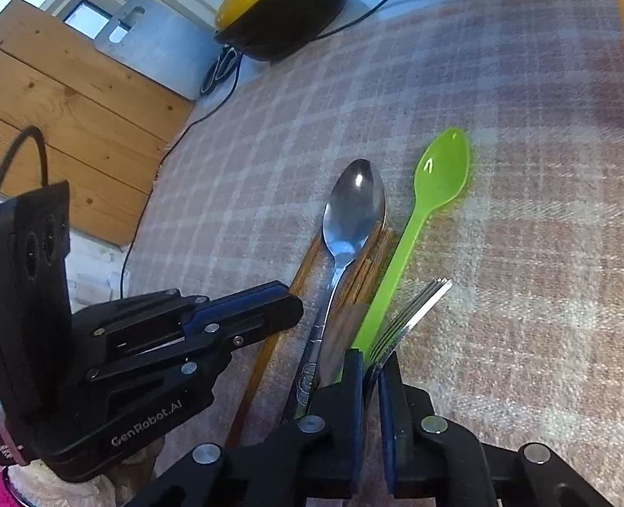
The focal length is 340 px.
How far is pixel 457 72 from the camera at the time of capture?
0.524 feet

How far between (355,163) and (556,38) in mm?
140

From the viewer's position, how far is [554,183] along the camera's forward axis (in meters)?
0.106

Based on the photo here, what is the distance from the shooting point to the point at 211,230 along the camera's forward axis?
0.279 meters

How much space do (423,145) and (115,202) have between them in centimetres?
46.6

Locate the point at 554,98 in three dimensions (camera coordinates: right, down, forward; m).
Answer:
(0.109, -0.076, 0.115)

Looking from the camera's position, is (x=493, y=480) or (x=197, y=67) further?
(x=197, y=67)

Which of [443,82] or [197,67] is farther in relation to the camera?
[197,67]

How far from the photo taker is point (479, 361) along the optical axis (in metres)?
0.106

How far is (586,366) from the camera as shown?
0.258ft

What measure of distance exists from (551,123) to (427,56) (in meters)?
0.101

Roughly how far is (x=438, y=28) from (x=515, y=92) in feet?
0.315

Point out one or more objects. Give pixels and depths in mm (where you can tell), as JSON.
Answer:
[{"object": "plaid tablecloth", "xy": [553, 273], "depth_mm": 97}, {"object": "green plastic spoon", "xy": [430, 197], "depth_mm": 139}, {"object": "metal fork", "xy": [408, 314]}]

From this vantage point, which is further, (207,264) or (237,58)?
(237,58)

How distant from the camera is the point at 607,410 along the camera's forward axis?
0.222ft

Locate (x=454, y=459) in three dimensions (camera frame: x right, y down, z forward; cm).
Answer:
(3.0, 4.6, 5.9)

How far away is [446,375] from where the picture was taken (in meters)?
0.113

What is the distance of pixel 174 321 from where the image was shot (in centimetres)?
16.9
